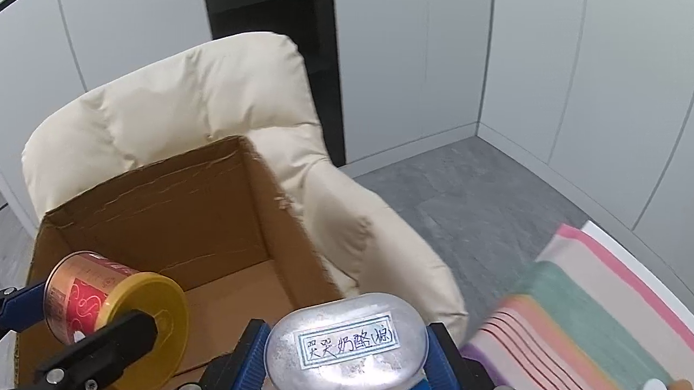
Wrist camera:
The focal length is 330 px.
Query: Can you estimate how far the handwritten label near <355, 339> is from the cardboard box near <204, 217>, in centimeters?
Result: About 36.1 centimeters
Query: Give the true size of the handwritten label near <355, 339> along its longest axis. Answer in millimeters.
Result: About 34 millimeters
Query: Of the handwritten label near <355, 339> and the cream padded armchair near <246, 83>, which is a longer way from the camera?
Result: The cream padded armchair
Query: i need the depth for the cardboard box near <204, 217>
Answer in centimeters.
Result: About 41.2 centimeters
